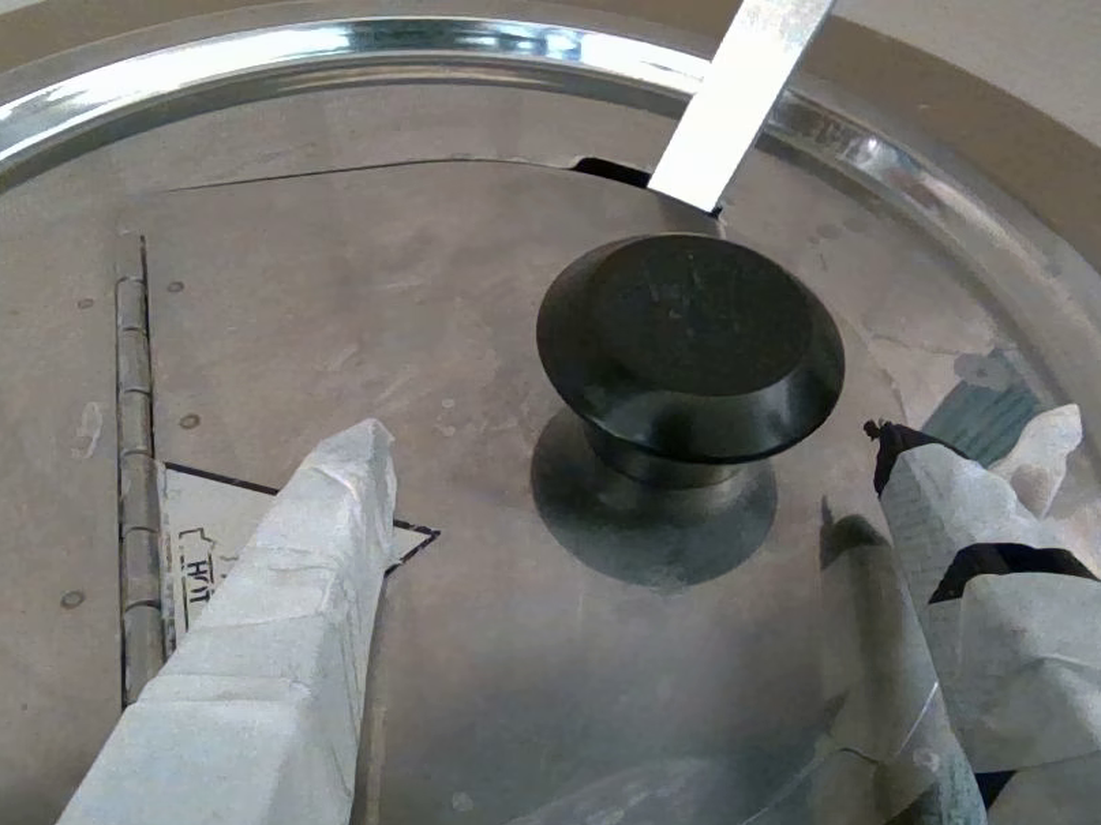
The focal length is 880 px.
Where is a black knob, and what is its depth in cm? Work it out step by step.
Pixel: (689, 342)
Opposite edges: (553, 386), (828, 313)
Span in pixels = sqrt((828 - 553)^2 + (386 - 313)^2) = 285 px
Real span: about 4.0 cm
Depth = focal length * real span / span in pixels = 880 * 4.0 / 285 = 12.4 cm
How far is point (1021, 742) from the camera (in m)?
0.083
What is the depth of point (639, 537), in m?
0.129
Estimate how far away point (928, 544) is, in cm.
10.4
